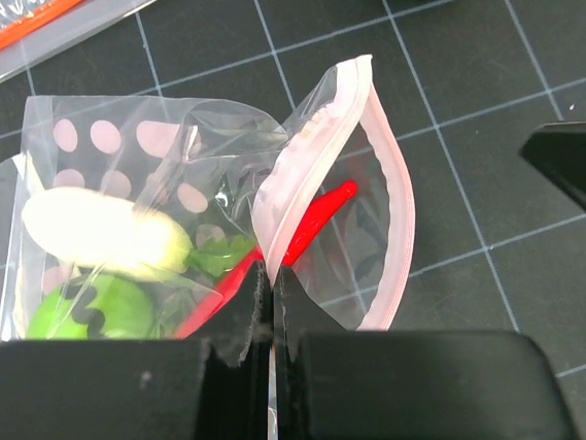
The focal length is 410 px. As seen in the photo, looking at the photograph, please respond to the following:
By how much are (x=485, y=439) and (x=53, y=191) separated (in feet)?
1.180

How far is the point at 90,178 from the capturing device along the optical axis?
13.02 inches

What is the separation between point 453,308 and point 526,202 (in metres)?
0.107

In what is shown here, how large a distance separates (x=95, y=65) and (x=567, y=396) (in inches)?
18.29

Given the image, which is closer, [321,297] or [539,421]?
[539,421]

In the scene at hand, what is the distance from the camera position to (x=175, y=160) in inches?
13.21

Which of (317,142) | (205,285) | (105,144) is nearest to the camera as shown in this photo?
(317,142)

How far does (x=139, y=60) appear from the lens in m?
0.344

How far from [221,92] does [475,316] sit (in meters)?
0.274

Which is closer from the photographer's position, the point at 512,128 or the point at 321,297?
the point at 321,297

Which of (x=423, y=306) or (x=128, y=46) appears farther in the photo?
(x=128, y=46)

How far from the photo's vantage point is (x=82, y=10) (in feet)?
1.145

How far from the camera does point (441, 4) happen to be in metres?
0.361

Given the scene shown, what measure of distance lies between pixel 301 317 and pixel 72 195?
0.291 m

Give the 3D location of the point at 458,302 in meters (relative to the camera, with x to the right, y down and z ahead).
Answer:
(0.129, 0.064, 0.317)

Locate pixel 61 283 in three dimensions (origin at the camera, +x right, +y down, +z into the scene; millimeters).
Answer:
(-179, 49, 305)

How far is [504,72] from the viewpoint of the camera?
35.1 centimetres

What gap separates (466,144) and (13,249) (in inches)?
14.83

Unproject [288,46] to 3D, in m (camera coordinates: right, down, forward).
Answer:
(-0.004, -0.149, 0.350)

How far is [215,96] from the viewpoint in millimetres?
341

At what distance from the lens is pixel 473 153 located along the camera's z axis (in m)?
0.338

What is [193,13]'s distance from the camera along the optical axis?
35.3 cm

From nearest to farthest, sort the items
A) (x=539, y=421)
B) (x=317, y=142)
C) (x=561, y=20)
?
(x=539, y=421), (x=317, y=142), (x=561, y=20)
